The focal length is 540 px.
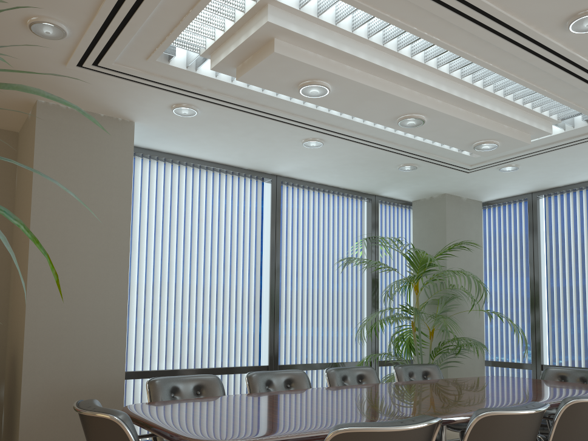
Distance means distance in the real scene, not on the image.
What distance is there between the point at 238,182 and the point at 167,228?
107 cm

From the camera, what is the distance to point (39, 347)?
13.6 ft

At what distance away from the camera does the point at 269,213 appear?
253 inches

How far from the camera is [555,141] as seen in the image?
523 cm

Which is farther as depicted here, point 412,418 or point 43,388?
point 43,388

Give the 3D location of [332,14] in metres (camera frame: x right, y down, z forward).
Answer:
(0.23, -1.22, 3.33)

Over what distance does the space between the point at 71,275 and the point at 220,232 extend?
199cm

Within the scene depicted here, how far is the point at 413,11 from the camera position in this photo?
10.4 feet

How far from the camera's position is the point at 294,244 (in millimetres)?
6638

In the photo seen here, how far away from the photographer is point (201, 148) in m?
5.58

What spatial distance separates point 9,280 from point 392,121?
3699 mm

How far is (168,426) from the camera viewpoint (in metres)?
2.61

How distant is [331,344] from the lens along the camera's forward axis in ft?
22.1

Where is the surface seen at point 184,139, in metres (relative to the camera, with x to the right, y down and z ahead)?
(-1.06, -0.78, 5.34)

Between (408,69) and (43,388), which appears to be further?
(43,388)

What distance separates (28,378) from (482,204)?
6215 mm

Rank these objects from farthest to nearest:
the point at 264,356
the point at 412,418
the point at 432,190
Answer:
the point at 432,190 > the point at 264,356 > the point at 412,418

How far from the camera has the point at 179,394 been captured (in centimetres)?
395

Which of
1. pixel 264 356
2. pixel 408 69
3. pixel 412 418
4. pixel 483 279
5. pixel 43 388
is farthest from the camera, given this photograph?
pixel 483 279

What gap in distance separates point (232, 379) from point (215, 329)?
61cm

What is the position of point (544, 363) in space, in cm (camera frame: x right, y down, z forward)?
(323, 183, 672)

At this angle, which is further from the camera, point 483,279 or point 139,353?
point 483,279

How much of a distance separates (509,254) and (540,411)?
5.12m
